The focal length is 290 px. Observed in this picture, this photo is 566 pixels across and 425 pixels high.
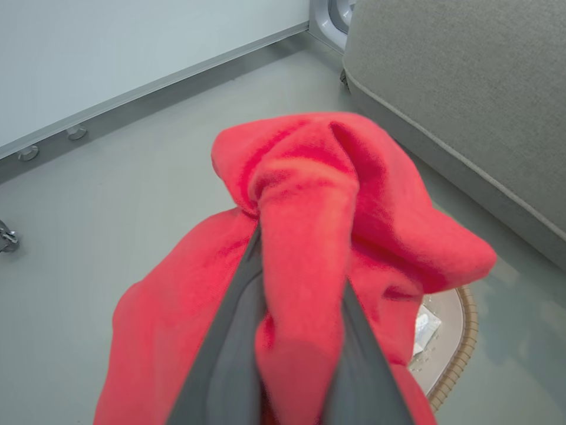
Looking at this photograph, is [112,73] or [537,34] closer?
[537,34]

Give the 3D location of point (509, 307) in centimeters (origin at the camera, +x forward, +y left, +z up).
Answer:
(41.5, -33.0, -13.9)

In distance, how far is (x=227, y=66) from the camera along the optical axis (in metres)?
0.685

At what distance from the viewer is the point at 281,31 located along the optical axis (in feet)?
2.079

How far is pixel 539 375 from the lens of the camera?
372 mm

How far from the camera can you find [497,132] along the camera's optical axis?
342 mm

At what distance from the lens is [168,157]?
54.4cm

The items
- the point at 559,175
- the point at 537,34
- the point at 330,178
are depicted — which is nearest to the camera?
the point at 330,178

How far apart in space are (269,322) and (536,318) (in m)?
0.519

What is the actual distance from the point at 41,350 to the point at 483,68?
66.0 centimetres

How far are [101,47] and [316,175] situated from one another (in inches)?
21.30

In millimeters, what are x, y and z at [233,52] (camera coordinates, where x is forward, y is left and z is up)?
(600, 105, 339)

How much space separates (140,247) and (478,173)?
51.0 cm

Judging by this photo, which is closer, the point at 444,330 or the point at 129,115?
the point at 444,330

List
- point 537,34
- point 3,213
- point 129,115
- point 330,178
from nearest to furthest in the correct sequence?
point 330,178 < point 537,34 < point 3,213 < point 129,115

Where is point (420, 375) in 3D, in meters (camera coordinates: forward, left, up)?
(0.274, -0.131, -0.154)

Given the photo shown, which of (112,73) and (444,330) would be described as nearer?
(444,330)

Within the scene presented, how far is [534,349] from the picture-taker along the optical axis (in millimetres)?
388

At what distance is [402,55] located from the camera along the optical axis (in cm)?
38.5

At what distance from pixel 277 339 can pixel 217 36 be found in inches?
24.78

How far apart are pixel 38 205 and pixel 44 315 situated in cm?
20.2

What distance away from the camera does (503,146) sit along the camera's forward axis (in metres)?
0.344

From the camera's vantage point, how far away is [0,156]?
465mm
